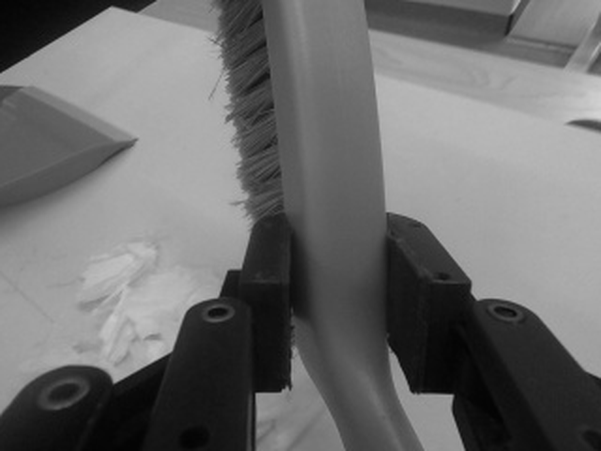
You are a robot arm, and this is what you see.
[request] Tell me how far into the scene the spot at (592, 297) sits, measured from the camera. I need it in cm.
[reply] Approximately 20.7 centimetres
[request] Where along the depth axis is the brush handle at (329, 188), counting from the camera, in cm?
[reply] Approximately 8.9 centimetres
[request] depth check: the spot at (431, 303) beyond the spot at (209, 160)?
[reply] No
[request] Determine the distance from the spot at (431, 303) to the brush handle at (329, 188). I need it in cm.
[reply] Approximately 3.2 centimetres
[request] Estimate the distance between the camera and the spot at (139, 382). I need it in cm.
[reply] Approximately 6.6 centimetres
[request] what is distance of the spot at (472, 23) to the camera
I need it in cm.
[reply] Approximately 158.1 centimetres
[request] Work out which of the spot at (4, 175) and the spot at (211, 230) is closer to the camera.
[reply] The spot at (211, 230)
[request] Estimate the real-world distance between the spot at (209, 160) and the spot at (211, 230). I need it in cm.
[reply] Approximately 6.7 centimetres
